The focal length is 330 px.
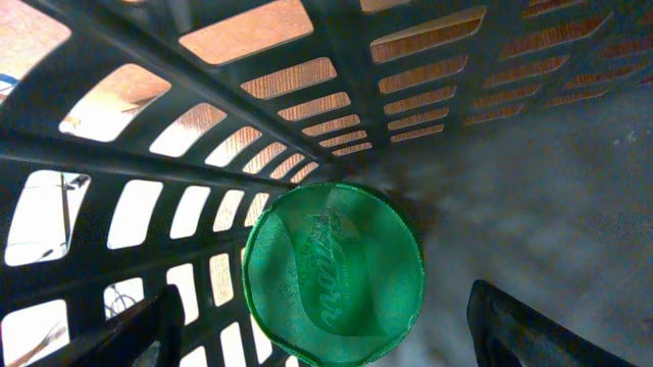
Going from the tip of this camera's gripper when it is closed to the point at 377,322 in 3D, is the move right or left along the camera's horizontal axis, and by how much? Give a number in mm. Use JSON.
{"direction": "right", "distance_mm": 18}

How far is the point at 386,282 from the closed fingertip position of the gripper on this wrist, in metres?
0.027

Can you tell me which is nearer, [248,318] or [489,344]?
[489,344]

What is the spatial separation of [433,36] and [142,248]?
4.05 inches

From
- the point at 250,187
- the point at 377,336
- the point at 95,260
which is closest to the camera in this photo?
the point at 95,260

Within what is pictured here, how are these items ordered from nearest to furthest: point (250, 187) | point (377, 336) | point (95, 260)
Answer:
point (95, 260), point (377, 336), point (250, 187)

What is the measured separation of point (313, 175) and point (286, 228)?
0.074m

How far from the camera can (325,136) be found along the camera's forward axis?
14.3 centimetres

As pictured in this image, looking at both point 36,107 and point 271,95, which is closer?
point 36,107

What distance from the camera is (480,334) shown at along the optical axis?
0.285ft

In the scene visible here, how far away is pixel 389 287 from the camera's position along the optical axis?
0.112 m

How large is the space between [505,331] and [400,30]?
7.3 cm

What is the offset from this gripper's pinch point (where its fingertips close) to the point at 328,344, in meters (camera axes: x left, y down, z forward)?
(-0.001, 0.023, 0.022)

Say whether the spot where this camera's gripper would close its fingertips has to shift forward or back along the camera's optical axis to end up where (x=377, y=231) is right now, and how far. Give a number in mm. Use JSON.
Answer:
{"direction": "forward", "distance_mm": 18}

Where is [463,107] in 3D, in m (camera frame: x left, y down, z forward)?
(-0.057, -0.032, 0.139)

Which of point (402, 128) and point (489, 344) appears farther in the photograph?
point (402, 128)

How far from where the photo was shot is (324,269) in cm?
11.8

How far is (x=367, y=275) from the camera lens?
11.4 cm

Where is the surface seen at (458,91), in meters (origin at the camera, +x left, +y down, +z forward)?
(-0.047, -0.034, 0.120)

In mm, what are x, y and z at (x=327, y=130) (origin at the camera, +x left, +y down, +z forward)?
(0, -22, 137)

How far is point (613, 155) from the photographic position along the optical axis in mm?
168

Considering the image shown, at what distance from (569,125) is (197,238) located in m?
0.190

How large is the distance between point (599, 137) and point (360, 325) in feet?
0.519

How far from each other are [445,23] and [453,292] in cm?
15.4

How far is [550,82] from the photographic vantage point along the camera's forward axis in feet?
0.419

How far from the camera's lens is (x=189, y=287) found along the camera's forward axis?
122 millimetres

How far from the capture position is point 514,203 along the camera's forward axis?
179mm
